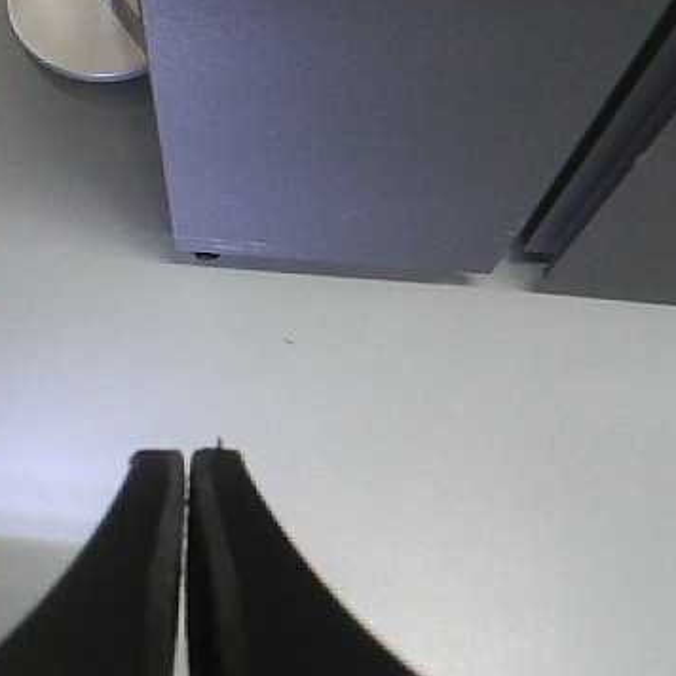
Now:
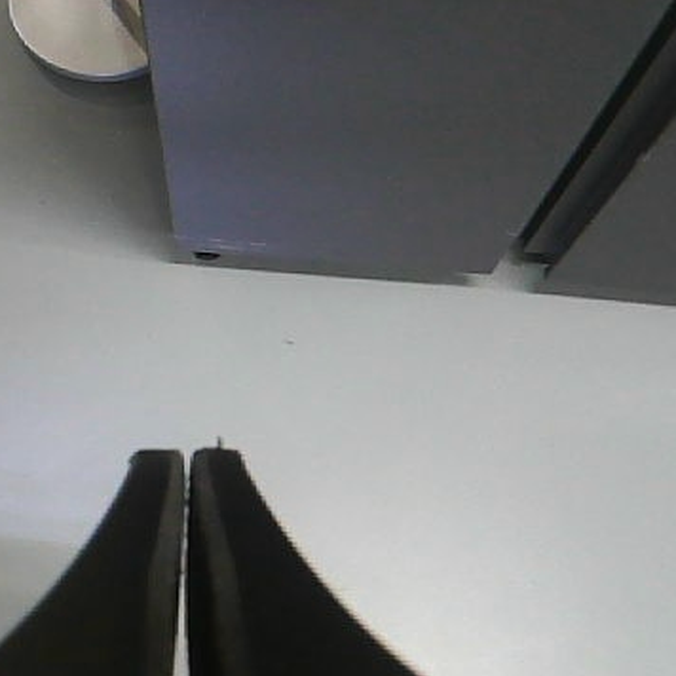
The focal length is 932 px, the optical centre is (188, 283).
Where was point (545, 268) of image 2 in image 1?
[545, 268]
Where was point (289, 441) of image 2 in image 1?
[290, 441]
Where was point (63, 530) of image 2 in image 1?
[64, 530]
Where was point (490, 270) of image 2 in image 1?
[490, 270]
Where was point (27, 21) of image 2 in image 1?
[26, 22]
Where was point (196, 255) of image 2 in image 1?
[196, 255]
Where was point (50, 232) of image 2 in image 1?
[50, 233]
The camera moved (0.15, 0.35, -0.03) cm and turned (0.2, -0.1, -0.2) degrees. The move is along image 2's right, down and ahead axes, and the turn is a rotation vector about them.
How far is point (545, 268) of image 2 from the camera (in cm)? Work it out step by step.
Match in image 1: (545, 268)
Lens distortion: small
Without the rotation = (545, 268) rotated by (-0.2, 0.1, 0.2) degrees = (547, 272)
Shift in y = 272 - 268 = 4 px, too small to triangulate
Depth by eye ≈ 112.7 cm
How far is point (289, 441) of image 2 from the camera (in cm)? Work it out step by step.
Match in image 1: (290, 441)
Lens distortion: small
Without the rotation = (290, 441) rotated by (-0.2, 0.1, 0.2) degrees = (291, 445)
Shift in y = 445 - 441 = 4 px, too small to triangulate
Depth by eye ≈ 106.4 cm
